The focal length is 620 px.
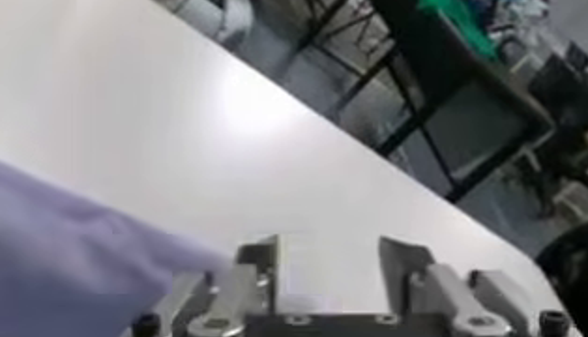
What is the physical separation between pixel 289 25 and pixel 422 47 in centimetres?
126.6

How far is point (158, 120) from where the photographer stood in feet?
1.414

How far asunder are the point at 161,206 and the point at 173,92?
0.418ft

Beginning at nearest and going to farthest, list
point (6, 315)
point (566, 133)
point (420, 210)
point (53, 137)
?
point (6, 315)
point (53, 137)
point (420, 210)
point (566, 133)

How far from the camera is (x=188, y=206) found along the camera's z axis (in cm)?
39.1

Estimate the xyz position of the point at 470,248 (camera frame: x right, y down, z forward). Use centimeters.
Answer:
(19.7, 8.7, 70.1)

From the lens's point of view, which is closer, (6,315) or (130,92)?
(6,315)

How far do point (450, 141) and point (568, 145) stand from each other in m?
2.301

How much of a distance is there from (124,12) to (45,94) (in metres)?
0.159

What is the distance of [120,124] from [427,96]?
2156 mm

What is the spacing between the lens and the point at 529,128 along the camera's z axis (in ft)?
8.537

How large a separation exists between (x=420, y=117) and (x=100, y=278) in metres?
2.224

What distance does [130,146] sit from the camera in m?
0.390

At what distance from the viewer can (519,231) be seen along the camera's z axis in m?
4.066

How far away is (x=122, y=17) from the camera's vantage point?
495 millimetres

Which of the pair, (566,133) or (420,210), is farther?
(566,133)

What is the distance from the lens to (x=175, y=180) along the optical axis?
0.399 m

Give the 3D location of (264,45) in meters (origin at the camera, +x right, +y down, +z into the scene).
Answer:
(-0.150, -0.632, 3.129)

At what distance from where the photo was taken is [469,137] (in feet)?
8.967

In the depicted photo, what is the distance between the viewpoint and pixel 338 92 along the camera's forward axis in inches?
134.45

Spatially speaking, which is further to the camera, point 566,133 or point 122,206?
point 566,133

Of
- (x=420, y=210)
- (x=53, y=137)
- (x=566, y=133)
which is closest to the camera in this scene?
(x=53, y=137)

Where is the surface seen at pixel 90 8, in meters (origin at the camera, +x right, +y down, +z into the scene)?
(-0.158, -0.124, 0.468)
